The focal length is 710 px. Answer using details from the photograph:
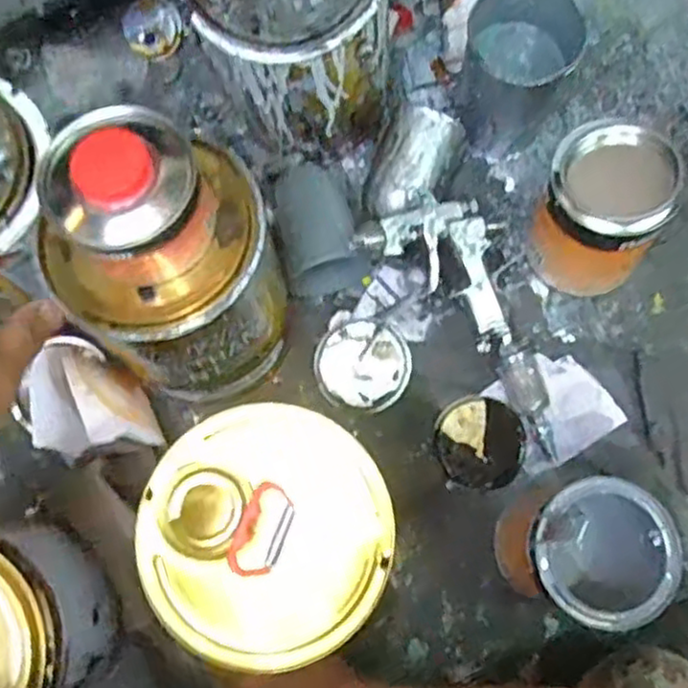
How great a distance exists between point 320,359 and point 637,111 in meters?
0.443

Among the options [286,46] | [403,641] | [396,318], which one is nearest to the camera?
[286,46]

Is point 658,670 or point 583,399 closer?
point 658,670

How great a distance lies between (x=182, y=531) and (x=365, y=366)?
0.873 ft

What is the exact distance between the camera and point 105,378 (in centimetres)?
62.8

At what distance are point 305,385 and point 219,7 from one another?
332mm

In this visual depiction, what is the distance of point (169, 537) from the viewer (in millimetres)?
463

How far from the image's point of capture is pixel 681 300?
71.2cm

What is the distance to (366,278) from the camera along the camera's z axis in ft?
2.344

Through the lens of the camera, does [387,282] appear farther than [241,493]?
Yes

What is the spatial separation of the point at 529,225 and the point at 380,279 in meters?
0.164

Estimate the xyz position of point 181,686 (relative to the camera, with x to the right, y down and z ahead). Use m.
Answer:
(-0.144, 0.304, 0.630)

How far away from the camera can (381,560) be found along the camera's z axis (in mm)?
458

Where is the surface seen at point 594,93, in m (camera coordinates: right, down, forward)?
(0.271, -0.271, 0.768)

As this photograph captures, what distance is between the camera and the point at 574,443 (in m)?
0.682

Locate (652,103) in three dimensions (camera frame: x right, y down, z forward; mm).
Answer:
(333, -259, 766)

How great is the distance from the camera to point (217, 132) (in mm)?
774

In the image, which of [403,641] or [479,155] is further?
[479,155]

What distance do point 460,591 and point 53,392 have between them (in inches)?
15.98

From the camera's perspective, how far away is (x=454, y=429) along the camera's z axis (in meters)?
0.669

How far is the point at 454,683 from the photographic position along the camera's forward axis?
2.054 feet

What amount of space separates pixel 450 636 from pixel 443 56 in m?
0.588

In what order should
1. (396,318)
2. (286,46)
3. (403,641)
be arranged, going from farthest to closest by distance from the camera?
(396,318) > (403,641) > (286,46)
